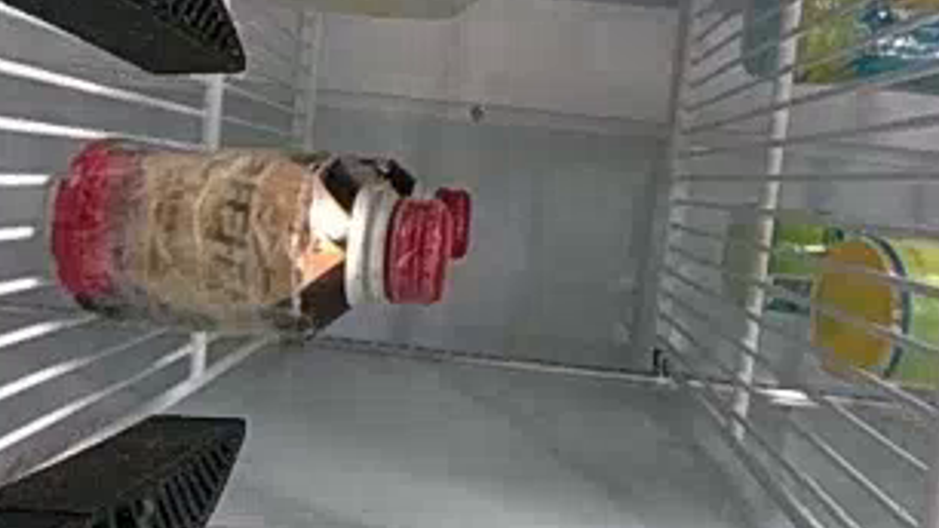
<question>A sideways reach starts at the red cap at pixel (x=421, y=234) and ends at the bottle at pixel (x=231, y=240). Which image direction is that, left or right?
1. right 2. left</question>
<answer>2</answer>
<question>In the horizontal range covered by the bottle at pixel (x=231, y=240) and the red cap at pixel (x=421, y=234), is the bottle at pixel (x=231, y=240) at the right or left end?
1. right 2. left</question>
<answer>2</answer>
